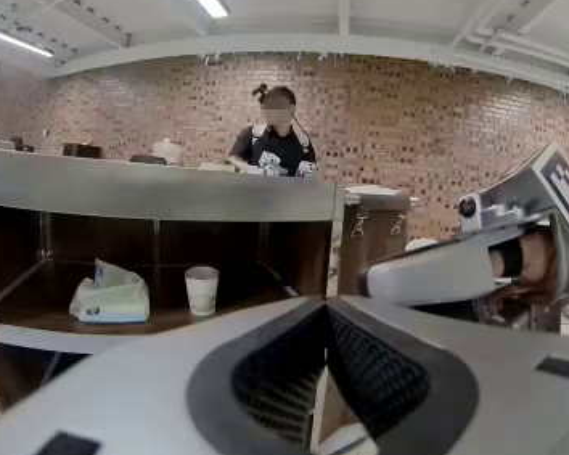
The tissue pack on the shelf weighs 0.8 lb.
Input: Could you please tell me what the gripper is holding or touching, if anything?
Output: The gripper doesn't appear to be holding anything.
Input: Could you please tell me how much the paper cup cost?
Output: I can't tell from the photo.
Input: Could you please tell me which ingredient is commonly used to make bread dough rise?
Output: Yeast
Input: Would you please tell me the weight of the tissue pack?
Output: 0.8 lb
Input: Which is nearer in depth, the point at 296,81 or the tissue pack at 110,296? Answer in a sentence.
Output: In the depth comparison of the point at 296,81 and the tissue pack at 110,296, the closer one is the tissue pack at 110,296.
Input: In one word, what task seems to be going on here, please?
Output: Tidying
